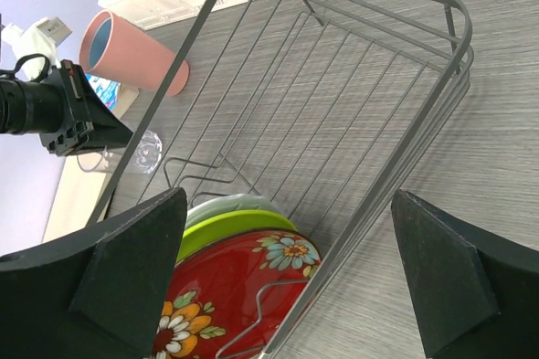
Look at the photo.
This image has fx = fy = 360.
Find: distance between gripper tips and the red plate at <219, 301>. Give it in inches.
about 7.0 inches

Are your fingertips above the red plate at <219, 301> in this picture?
yes

